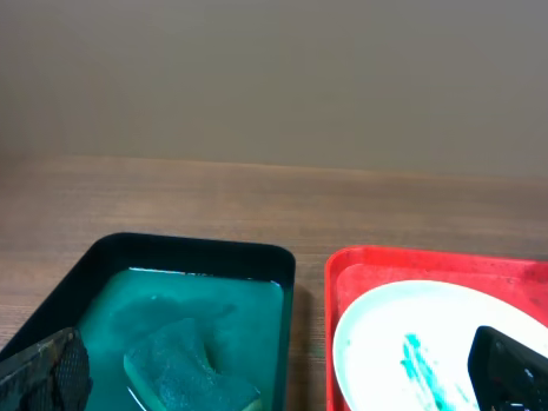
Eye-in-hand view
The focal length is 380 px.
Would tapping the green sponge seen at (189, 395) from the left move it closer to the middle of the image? Yes.
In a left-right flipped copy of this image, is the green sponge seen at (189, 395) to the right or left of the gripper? Right.
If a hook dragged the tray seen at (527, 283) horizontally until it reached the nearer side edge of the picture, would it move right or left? Right.
